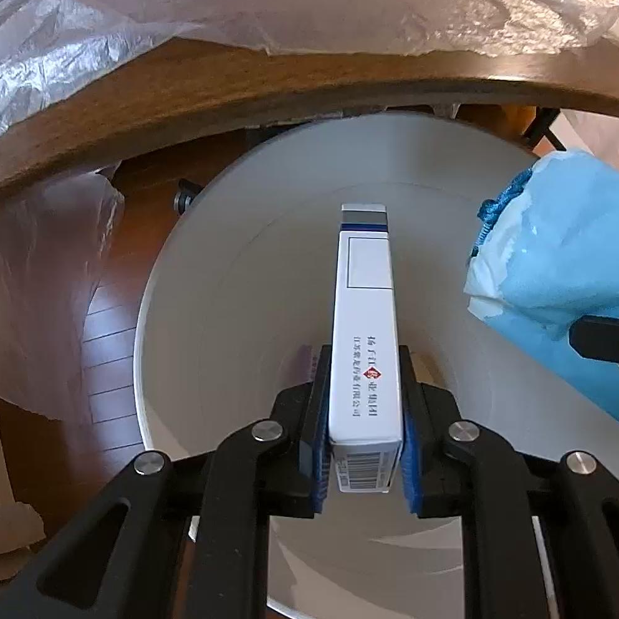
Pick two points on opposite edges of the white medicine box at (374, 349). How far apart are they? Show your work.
Actual size ≈ 1.7 cm
Edge pixels: (331, 349), (398, 349)
Apparent size = 398 − 331 = 67 px
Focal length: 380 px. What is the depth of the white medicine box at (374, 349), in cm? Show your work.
Distance = focal length × actual size ÷ apparent size = 380 × 1.7 ÷ 67 = 9.6 cm
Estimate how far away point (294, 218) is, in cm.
18.2
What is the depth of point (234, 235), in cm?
17.0
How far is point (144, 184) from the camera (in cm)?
94.2
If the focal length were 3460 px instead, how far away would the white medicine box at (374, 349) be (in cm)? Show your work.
Distance = focal length × actual size ÷ apparent size = 3460 × 1.7 ÷ 67 = 87.8 cm
